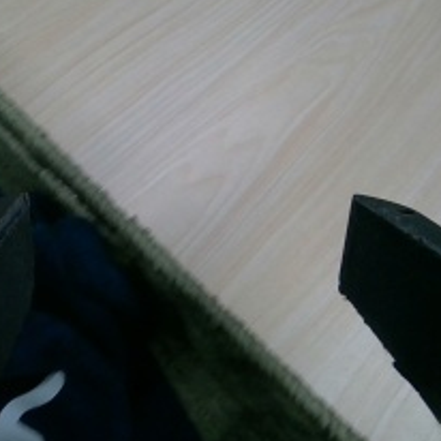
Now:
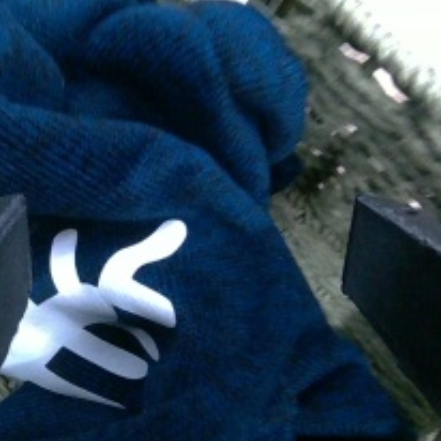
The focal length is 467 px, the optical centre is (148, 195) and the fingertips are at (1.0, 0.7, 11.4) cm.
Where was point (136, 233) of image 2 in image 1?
[27, 385]
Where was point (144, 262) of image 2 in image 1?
[29, 407]
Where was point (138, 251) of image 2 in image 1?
[28, 397]
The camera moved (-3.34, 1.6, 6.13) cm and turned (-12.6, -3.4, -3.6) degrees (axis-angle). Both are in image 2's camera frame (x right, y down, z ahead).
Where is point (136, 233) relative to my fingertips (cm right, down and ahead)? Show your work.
Match in image 1: (27, 385)
Lens distortion: small
Corrected for the turn = (27, 385) rotated by (12.6, 3.4, 3.6) degrees = (55, 265)
Parallax in x = 55 − 136 = -81 px
Pixels from centre = 55 − 148 = -93 px
Depth = (focal length × move right − pixels from centre × move ahead) ÷ parallax = (467 × (-3.34) − (-93) × 6.13) ÷ (-81) = (-1559.78 − (-570.09)) ÷ (-81) = -989.69 ÷ (-81) = 12.2 cm
Right of the camera = (x − centre x) × depth ÷ focal length = (136 − 148) × 12.2 ÷ 467 = -0.3 cm
Down from the camera = (y − centre y) × depth ÷ focal length = (233 − 195) × 12.2 ÷ 467 = 1.0 cm
Offset = (right, down, depth) − fingertips = (-0.3, 1.0, 12.2) − (1.0, 0.7, 11.4) = (-1.3, 0.3, 0.8) cm
Between the fingers? maybe
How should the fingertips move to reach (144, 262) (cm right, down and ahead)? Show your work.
Match in image 1: (29, 407)
Lens distortion: small
Corrected for the turn = (29, 407) rotated by (12.6, 3.4, 3.6) degrees = (56, 285)
Parallax in x = 56 − 144 = -88 px
Pixels from centre = 56 − 148 = -92 px
Depth = (focal length × move right − pixels from centre × move ahead) ÷ parallax = (467 × (-3.34) − (-92) × 6.13) ÷ (-88) = (-1559.78 − (-563.96)) ÷ (-88) = -995.82 ÷ (-88) = 11.3 cm
Right of the camera = (x − centre x) × depth ÷ focal length = (144 − 148) × 11.3 ÷ 467 = -0.1 cm
Down from the camera = (y − centre y) × depth ÷ focal length = (262 − 195) × 11.3 ÷ 467 = 1.6 cm
Offset = (right, down, depth) − fingertips = (-0.1, 1.6, 11.3) − (1.0, 0.7, 11.4) = (-1.1, 0.9, -0.1) cm
Between the fingers? yes
